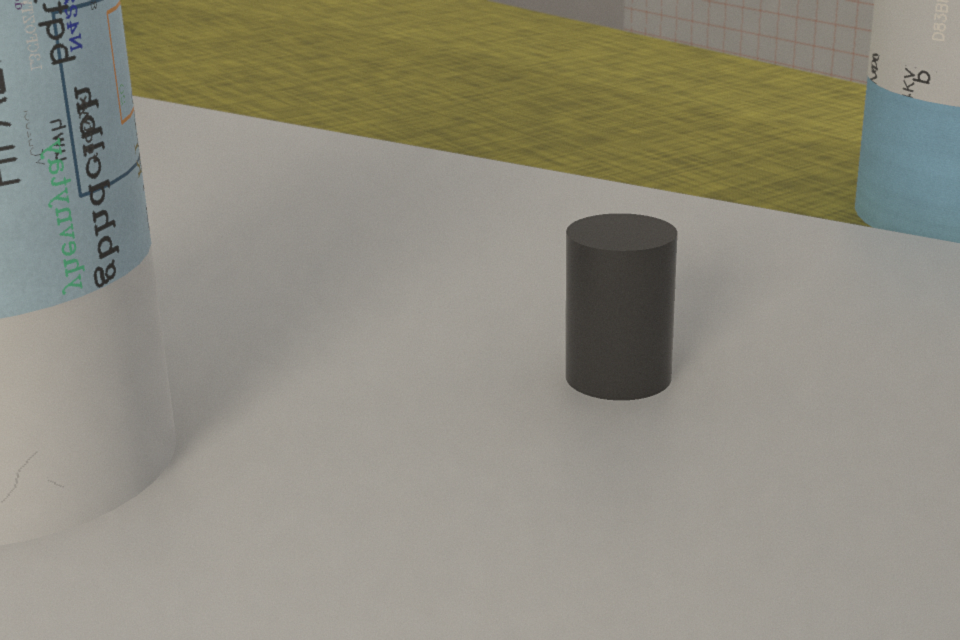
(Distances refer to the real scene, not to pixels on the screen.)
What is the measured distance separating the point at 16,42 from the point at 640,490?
0.410ft

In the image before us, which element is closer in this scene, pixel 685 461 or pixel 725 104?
pixel 685 461

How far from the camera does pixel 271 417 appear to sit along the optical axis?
0.257 m

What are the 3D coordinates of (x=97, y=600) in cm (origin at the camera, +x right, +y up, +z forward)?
(-5.9, -4.3, 20.3)

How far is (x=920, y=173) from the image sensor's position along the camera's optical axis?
35.3 centimetres

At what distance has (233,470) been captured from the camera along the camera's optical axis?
0.239m

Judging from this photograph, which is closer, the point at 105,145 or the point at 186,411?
the point at 105,145

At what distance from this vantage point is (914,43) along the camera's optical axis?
0.345 metres

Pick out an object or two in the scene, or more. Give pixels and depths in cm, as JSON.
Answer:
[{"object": "cylinder", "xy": [620, 305], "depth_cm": 25.2}]

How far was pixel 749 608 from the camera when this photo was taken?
19.7cm

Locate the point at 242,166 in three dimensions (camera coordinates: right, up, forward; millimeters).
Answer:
(-75, 49, 415)

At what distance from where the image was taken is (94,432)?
0.220 m

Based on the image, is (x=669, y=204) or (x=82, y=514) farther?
(x=669, y=204)

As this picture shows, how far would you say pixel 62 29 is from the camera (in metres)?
0.197

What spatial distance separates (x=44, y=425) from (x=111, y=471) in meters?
0.016

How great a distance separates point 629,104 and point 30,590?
35.3cm

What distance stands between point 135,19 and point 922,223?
0.475m

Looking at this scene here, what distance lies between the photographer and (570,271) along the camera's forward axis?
0.845 ft
